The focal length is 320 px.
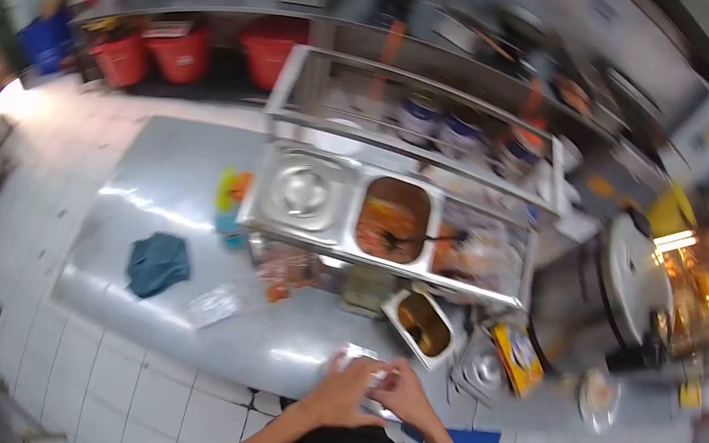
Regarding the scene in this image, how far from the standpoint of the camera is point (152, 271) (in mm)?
650

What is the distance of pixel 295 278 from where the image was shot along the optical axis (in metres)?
0.746

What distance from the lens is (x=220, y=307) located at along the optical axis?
662 millimetres

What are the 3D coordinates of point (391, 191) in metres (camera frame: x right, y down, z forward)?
(0.082, -0.066, 0.710)

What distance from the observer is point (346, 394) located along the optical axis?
1.525ft

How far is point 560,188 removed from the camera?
59.2cm

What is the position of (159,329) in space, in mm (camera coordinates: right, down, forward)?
(-480, 259, 654)

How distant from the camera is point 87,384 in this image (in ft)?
3.408

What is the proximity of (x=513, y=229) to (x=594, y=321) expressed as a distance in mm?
420

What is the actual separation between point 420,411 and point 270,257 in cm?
47.6

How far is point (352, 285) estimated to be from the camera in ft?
2.375

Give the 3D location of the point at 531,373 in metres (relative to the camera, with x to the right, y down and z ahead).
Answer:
(0.484, 0.392, 0.691)

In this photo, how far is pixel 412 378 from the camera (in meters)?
0.486

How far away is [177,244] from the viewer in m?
0.661

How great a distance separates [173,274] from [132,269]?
12.0 cm

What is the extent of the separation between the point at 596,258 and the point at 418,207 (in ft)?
1.454

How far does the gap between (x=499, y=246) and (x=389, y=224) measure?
32.9 centimetres

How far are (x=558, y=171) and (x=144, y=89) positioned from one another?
262.5 centimetres
